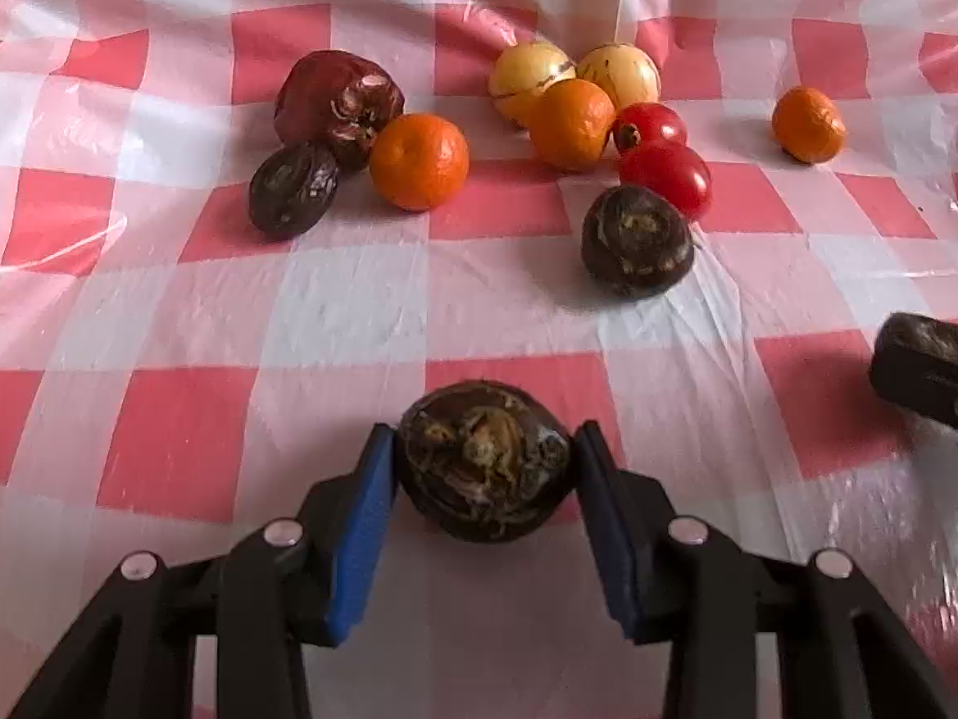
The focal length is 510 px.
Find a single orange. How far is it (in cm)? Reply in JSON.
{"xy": [809, 125], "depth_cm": 21.3}
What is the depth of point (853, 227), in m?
0.203
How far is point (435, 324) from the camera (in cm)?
16.7
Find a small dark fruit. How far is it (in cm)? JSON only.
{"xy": [292, 187], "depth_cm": 18.0}
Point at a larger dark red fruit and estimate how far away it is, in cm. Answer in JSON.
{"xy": [337, 104], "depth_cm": 18.9}
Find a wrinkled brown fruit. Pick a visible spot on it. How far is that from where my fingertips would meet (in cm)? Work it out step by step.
Where the fingertips would meet: pixel (488, 445), depth ~ 13.1 cm
Wrinkled brown fruit: pixel (485, 470), depth ~ 10.2 cm
Forward = object depth - fingertip depth = 10.2 - 13.1 = -2.9 cm
Right of the fingertips ~ 0.0 cm
Down from the fingertips ~ -0.2 cm
Total distance = sqrt(forward**2 + right**2 + down**2) = sqrt((-2.9)**2 + 0.0**2 + (-0.2)**2) = 2.9 cm
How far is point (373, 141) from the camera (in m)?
0.208
